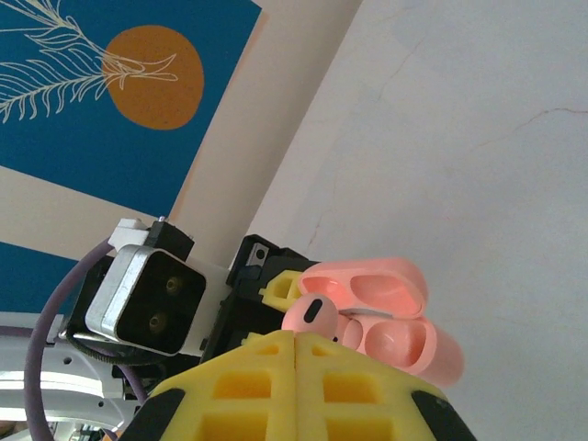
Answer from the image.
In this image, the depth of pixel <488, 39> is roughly 35.6 cm.
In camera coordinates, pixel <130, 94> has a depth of 57.9 cm.
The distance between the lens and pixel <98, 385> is 29.6 cm.
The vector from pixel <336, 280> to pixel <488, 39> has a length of 34.3 cm.
